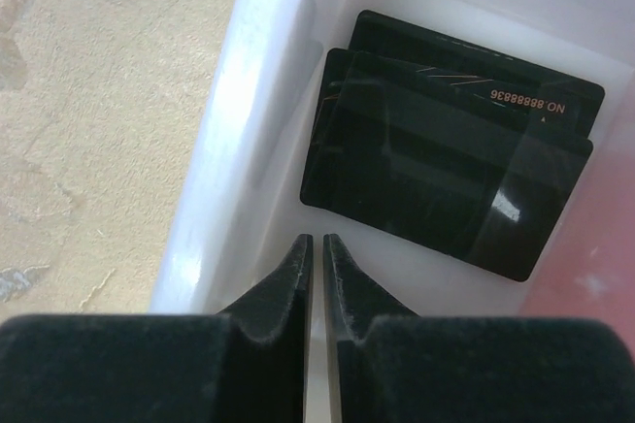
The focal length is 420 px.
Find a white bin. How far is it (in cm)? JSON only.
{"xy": [618, 22], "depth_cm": 13.7}
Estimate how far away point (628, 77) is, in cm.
14.0
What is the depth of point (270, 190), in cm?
15.0
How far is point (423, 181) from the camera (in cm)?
14.2
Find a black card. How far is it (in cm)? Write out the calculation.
Location: (387, 37)
Endpoints: (357, 23), (598, 113)
Apparent size = √((598 - 357)² + (113 - 23)²) = 257 px
Real size ≈ 8.5 cm
Depth = focal length · real size / apparent size = 420 · 8.5 / 257 = 13.9 cm
